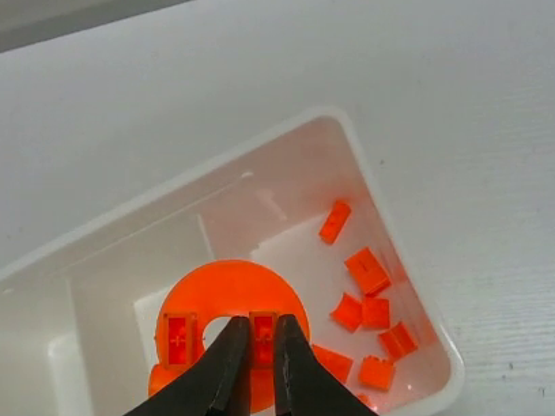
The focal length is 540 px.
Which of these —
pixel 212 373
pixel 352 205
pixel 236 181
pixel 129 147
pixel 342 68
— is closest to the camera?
pixel 212 373

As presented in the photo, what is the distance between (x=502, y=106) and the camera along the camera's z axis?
32.1 cm

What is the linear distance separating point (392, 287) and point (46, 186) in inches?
11.01

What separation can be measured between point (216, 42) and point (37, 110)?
0.17 metres

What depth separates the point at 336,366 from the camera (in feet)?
0.33

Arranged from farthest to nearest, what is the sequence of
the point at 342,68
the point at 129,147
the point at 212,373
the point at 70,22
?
the point at 70,22 → the point at 129,147 → the point at 342,68 → the point at 212,373

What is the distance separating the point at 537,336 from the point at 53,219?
1.109 feet

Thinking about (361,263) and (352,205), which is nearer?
(361,263)

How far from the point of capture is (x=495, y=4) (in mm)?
346

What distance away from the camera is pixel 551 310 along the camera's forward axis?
10.73 inches

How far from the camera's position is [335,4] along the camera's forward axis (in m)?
0.39

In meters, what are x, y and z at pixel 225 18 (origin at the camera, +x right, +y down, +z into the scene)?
(-0.039, -0.142, 0.419)

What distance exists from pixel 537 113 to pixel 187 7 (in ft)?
0.90

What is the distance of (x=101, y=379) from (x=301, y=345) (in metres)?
0.20

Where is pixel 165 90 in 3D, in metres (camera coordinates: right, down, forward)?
(-0.084, -0.088, 0.414)

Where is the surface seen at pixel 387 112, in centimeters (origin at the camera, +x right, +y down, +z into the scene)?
(6.9, -6.0, 34.5)

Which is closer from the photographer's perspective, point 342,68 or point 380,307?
point 380,307

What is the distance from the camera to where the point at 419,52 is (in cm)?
35.2

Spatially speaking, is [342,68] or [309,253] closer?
[309,253]

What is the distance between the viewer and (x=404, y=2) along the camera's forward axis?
37.0 centimetres

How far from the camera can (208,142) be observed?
383 mm

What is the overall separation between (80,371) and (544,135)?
0.32 m

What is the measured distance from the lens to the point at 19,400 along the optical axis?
0.33 metres
